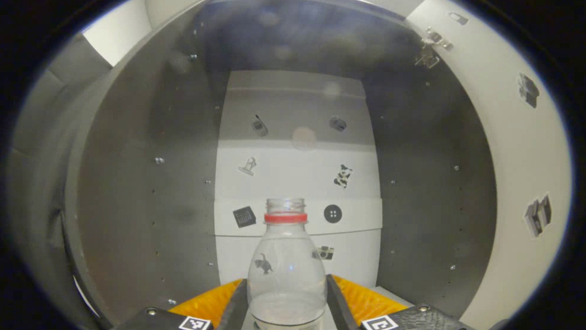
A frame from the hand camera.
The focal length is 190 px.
1. Is pixel (310, 214) farther from the camera than pixel (424, 247), or is it the other way around?
Pixel (310, 214).
2. How far off is pixel (207, 216) from whoever took this picture? Report lengths in centimeters. No need to be exact.
30 centimetres.
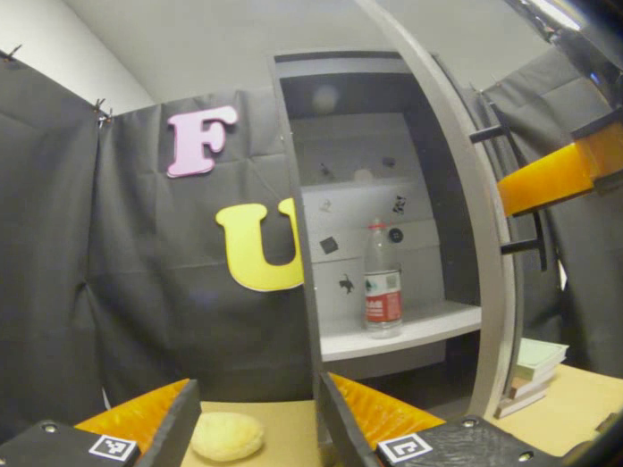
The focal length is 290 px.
3. Is pixel (357, 434) farther from the camera than pixel (248, 385), or is it the other way around?
Pixel (248, 385).
4. How far off is pixel (330, 256) from whoever took this picture? Report lengths in centimeters. No need to be exact.
76 centimetres.
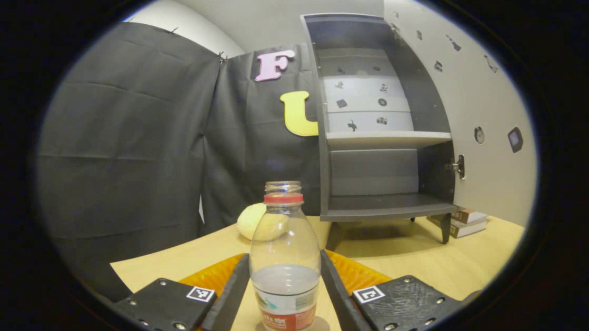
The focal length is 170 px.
5. Is pixel (341, 251) farther from the camera than pixel (291, 134), or is it the other way around?
Pixel (291, 134).
6. How far off is pixel (186, 268) from whoever took this picture? Report lengths in centimeters. No need to be exact.
28 centimetres.
